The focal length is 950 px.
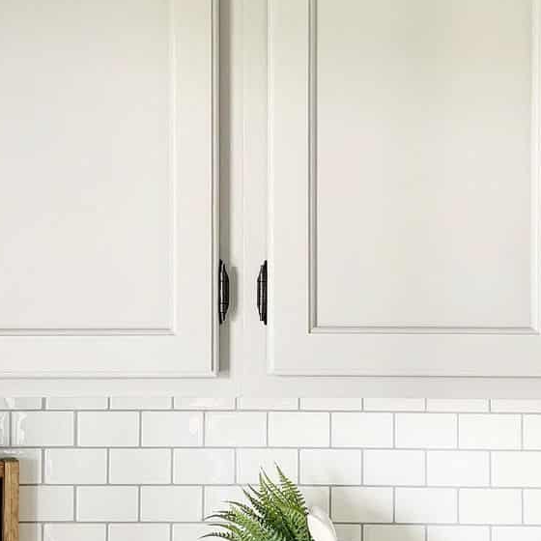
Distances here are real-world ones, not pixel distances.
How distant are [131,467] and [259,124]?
0.63m

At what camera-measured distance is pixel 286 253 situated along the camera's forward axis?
1.26m

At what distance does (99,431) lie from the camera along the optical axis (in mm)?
1562

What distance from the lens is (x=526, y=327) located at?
4.11ft

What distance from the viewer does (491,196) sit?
49.5 inches

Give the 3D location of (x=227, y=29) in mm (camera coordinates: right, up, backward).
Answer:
(-58, 325, -1290)

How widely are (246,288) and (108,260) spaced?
0.62 feet

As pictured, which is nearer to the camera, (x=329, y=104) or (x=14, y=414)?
(x=329, y=104)

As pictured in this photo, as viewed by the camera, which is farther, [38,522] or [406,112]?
[38,522]

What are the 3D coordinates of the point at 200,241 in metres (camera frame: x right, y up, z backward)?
(-0.09, 0.04, -1.26)

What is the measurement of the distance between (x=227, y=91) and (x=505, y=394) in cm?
56

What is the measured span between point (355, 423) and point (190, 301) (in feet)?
1.43

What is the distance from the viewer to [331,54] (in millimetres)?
1264

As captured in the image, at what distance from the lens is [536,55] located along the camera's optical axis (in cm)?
126

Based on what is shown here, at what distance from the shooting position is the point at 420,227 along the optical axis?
126 centimetres

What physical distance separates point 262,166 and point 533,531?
2.54 feet

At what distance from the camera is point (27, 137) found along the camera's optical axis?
1.27 meters

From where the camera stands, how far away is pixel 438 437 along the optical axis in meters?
1.55

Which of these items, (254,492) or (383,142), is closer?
(383,142)

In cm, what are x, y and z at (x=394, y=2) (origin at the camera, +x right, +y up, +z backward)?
(16, 35, -126)

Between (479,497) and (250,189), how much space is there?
668 mm
